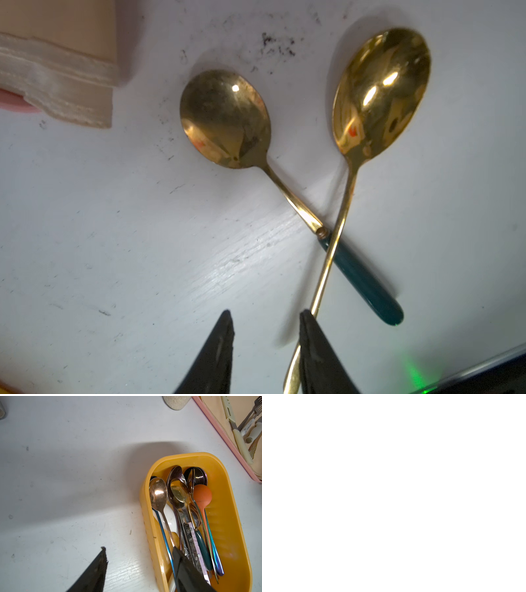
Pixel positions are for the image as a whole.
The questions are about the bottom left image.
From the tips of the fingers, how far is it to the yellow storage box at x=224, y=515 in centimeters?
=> 19.6
